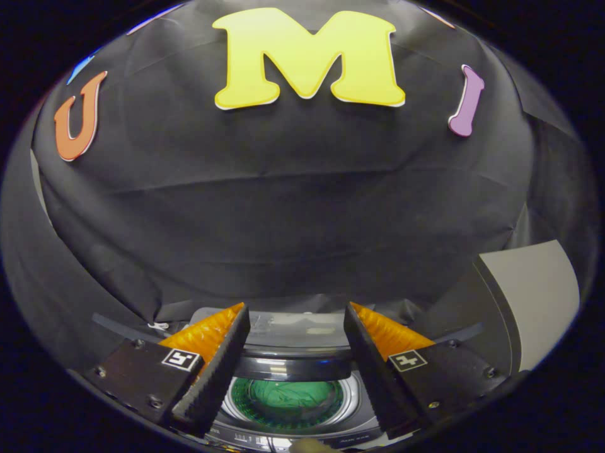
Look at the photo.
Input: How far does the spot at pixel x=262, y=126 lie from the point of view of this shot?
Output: 33.5 centimeters
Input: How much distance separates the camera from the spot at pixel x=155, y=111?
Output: 26.2 centimeters
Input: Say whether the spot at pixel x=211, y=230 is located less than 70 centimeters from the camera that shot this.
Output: yep
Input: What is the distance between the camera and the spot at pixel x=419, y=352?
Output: 6.4 centimeters
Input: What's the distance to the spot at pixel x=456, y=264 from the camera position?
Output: 73.6 centimeters
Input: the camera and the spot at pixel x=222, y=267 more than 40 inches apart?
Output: nope
